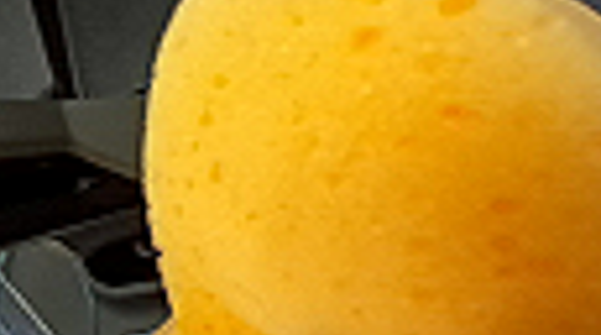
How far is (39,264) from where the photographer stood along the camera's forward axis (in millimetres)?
499

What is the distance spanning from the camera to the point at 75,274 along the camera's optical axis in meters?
0.48

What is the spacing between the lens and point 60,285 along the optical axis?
49.3 cm

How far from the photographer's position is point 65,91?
1.592ft

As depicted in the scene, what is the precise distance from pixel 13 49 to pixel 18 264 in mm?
243

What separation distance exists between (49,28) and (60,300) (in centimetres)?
30.2

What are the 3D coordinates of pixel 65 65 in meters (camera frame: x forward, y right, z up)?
(0.495, -0.262, 0.114)

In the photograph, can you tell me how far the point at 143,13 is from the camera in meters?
0.47

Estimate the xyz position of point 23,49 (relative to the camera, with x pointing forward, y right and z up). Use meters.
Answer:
(0.487, -0.305, 0.130)

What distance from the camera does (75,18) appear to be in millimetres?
508

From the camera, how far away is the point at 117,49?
0.49m

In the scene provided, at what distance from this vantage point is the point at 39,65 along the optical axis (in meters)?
0.48

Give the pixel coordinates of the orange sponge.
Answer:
(415, 164)
